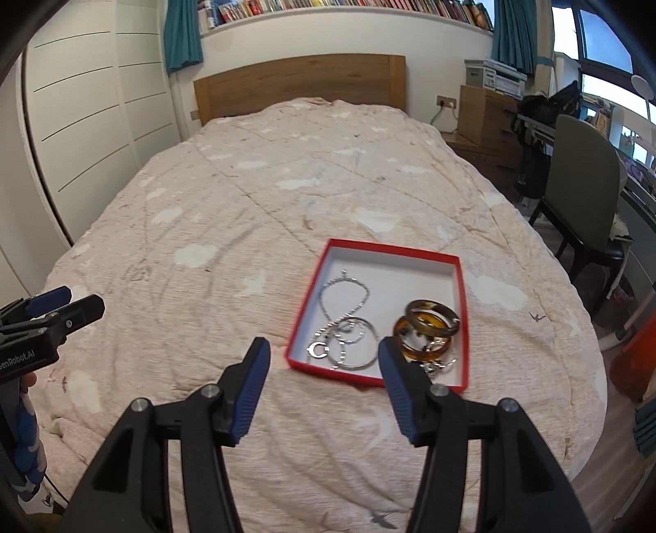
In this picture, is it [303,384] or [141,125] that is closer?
[303,384]

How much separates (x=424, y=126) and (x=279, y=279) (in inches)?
45.75

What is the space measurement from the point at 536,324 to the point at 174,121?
7.911 feet

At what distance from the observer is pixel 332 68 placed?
1286mm

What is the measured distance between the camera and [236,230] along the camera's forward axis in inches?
19.12

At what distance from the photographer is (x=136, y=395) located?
0.251 meters

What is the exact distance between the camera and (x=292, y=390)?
0.830 feet

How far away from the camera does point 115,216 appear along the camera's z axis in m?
0.646

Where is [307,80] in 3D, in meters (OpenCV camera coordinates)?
(-0.121, -1.359, 1.360)

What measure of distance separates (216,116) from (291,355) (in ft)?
6.515

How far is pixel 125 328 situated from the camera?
332 millimetres

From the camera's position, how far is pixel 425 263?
0.366 metres

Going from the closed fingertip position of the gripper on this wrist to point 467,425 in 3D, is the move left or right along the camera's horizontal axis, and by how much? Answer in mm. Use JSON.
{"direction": "right", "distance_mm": 41}

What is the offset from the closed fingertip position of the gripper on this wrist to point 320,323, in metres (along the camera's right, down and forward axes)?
(-0.007, 0.024, 0.198)

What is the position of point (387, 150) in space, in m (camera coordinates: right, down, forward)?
(0.230, -0.465, 0.825)

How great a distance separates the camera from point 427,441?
6.1 cm

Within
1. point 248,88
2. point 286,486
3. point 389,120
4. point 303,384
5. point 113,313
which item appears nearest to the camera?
point 286,486

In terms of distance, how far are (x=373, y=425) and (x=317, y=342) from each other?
4.94 inches

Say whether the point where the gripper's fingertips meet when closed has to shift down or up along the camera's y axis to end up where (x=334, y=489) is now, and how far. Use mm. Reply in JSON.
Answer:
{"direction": "down", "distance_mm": 165}

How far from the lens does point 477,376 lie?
0.239 meters

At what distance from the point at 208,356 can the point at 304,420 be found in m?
0.150

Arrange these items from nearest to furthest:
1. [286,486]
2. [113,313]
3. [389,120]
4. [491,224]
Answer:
[286,486] < [113,313] < [491,224] < [389,120]

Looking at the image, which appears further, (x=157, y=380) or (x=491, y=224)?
(x=491, y=224)

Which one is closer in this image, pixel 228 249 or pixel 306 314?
pixel 306 314

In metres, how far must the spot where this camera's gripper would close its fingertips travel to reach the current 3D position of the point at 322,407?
0.147

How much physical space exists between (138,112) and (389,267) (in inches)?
73.73

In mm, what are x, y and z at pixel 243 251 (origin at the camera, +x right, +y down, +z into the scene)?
(-144, -44, 432)
